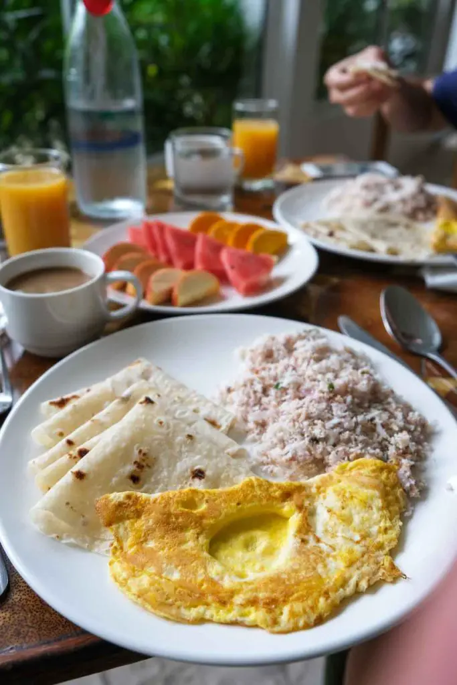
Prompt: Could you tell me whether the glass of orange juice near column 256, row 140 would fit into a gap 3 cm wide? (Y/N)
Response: N

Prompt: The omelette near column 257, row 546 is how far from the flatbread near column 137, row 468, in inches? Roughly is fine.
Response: 3 in

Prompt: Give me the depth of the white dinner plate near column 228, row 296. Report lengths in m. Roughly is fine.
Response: 0.65 m

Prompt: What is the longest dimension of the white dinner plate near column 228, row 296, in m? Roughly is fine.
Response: 0.20 m

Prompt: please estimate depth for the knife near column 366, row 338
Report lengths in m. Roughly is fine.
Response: 0.60 m

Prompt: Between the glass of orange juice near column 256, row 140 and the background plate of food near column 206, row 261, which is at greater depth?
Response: The glass of orange juice

